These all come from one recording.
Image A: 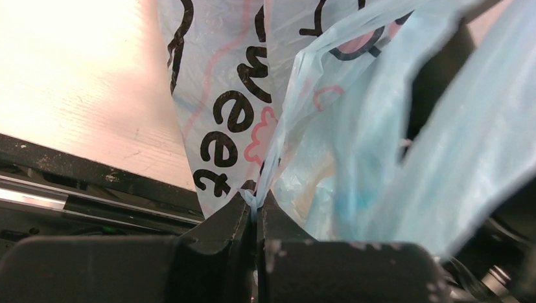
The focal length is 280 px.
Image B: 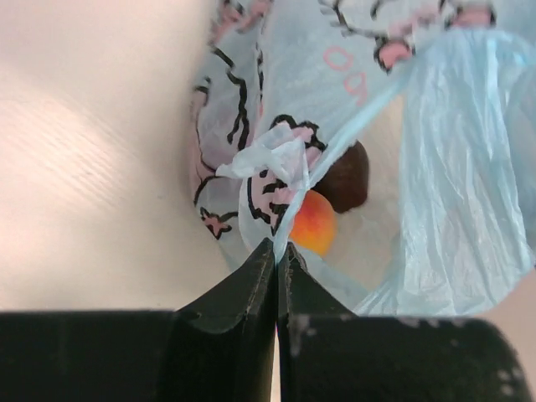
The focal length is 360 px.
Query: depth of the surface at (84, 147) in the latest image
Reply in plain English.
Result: 30.1 centimetres, roughly.
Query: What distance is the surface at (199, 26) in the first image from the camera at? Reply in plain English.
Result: Around 20.8 centimetres.
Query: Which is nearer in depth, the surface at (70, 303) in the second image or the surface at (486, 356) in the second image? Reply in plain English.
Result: The surface at (486, 356) in the second image.
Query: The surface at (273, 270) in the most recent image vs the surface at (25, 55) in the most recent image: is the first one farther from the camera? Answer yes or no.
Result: No.
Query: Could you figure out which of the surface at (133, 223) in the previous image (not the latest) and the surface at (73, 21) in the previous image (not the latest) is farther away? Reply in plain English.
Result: I'd go with the surface at (133, 223) in the previous image (not the latest).
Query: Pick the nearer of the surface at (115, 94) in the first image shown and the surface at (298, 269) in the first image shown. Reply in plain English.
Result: That's the surface at (298, 269) in the first image shown.
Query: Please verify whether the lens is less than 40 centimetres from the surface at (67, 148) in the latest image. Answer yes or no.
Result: Yes.
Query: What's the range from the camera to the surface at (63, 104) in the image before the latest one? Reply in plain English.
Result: It's about 20.5 centimetres away.
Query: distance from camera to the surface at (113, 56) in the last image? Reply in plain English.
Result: I'd say 31.4 centimetres.
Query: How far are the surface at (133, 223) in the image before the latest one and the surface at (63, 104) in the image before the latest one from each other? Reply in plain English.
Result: Just about 11.7 centimetres.
